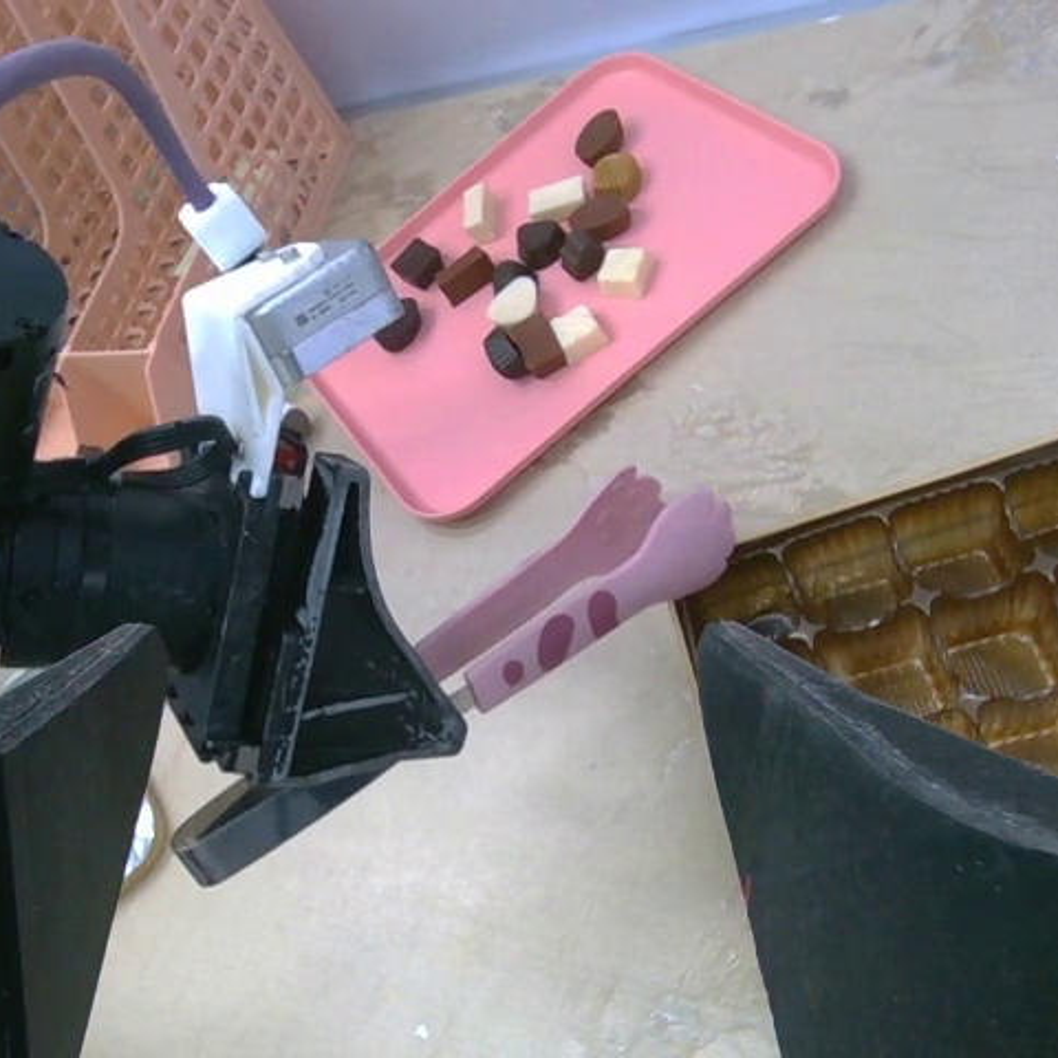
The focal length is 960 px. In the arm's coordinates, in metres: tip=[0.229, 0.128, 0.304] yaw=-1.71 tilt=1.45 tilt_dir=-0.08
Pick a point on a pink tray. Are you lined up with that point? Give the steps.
Pink tray: pixel (450, 428)
Where the gripper would land if lowered vertically: (758, 926)
Offset right in the image: about -0.127 m
Offset up in the image: about 0.281 m
Image right, in the arm's axes = (cos(yaw), sin(yaw)) = (cos(-1.71), sin(-1.71)) = (-0.139, -0.990)
Image up, in the arm's axes = (-sin(yaw), cos(yaw)) = (0.990, -0.139)
Move = offset right * image right + offset up * image up = -0.127 * (-0.139, -0.990) + 0.281 * (0.990, -0.139) = (0.296, 0.087) m
Target = tip + move = (0.229, 0.128) + (0.296, 0.087) = (0.525, 0.215) m
Distance to move = sqrt(0.296^2 + 0.087^2) = 0.309 m
Lined up (within 0.02 m)? 0.309 >= 0.02, so no
